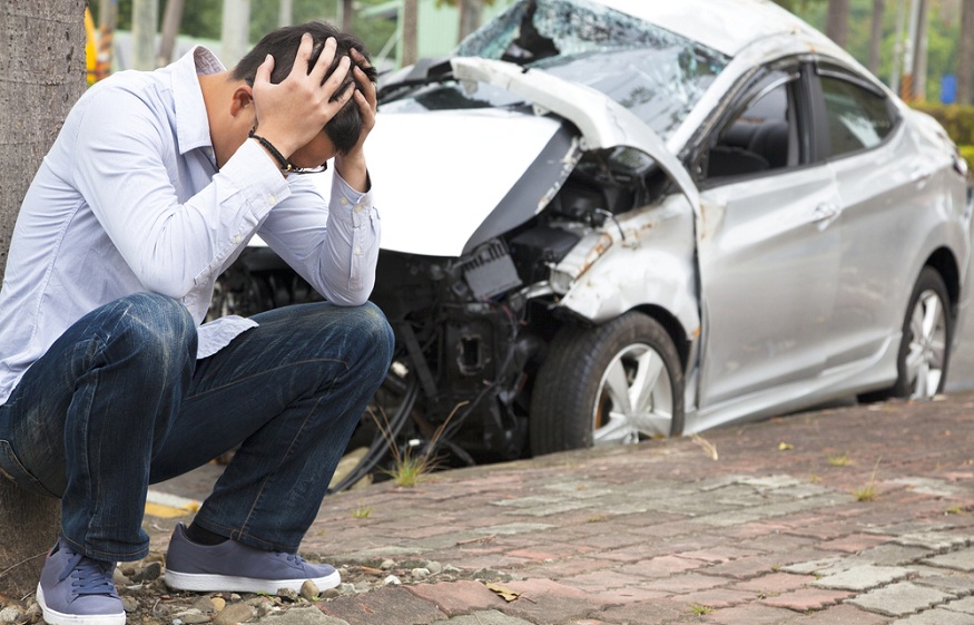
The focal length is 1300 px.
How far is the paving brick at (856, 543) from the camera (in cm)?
384.8
